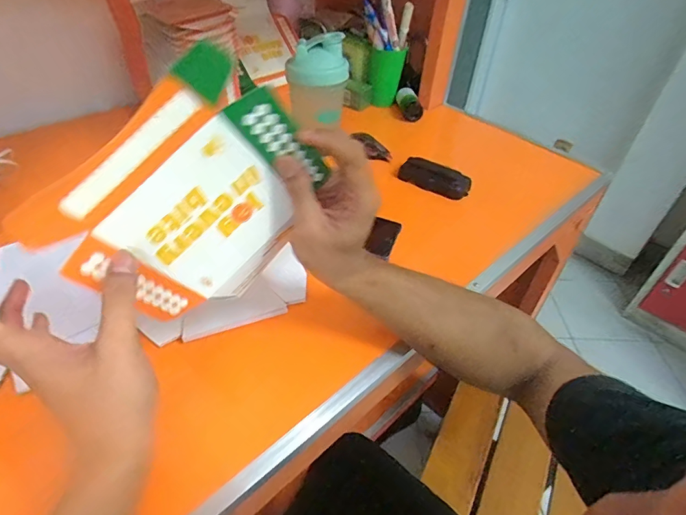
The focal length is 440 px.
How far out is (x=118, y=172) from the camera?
0.265 metres

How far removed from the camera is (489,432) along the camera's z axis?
0.764m

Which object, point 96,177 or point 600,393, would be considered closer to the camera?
point 96,177

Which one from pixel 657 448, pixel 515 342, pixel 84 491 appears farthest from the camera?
pixel 515 342

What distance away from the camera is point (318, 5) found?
991 mm

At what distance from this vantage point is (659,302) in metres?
1.528

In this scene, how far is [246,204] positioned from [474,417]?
0.626 meters

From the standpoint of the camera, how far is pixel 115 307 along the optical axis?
0.871 ft

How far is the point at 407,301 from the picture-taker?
0.403 metres

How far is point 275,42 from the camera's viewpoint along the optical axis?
2.759ft

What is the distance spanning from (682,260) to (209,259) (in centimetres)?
152.1

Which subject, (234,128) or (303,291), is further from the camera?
(303,291)

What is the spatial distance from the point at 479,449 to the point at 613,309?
1204mm

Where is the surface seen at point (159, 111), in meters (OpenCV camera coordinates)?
(-0.106, -0.085, 0.255)

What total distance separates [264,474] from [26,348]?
0.696 feet

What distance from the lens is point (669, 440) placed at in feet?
1.126

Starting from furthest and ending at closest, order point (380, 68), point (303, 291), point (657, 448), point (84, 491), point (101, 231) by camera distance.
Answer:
point (380, 68), point (303, 291), point (657, 448), point (101, 231), point (84, 491)

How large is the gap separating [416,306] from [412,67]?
0.647 metres

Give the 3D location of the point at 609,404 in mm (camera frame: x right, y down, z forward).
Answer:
(224, 123, 369)

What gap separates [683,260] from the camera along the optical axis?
1.343 metres

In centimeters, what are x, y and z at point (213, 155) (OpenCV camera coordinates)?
(-8.4, -6.6, 28.7)

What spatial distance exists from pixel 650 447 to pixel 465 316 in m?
0.174
